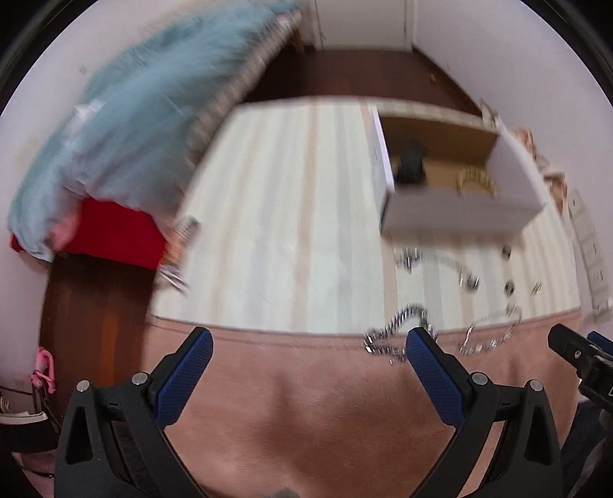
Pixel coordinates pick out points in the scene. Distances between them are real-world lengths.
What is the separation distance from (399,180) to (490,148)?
0.539 ft

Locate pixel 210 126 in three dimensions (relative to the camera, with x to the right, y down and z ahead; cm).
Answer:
(-21.1, -28.7, 41.7)

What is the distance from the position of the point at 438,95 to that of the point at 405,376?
5.341ft

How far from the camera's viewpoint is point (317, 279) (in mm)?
221

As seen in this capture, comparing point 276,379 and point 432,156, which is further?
point 432,156

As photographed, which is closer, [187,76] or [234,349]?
[234,349]

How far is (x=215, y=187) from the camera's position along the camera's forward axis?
28.9cm

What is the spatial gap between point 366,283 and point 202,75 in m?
0.478

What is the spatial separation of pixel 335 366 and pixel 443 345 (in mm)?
102

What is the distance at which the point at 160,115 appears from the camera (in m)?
0.261

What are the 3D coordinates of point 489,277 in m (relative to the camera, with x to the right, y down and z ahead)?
(0.192, 0.018, 0.195)

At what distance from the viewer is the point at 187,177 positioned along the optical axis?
1.170ft

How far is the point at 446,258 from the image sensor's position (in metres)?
0.211

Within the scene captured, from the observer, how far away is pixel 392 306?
202mm

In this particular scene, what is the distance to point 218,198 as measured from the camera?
0.918ft

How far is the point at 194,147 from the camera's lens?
0.382 metres

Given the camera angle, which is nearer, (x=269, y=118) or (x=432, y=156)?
(x=432, y=156)
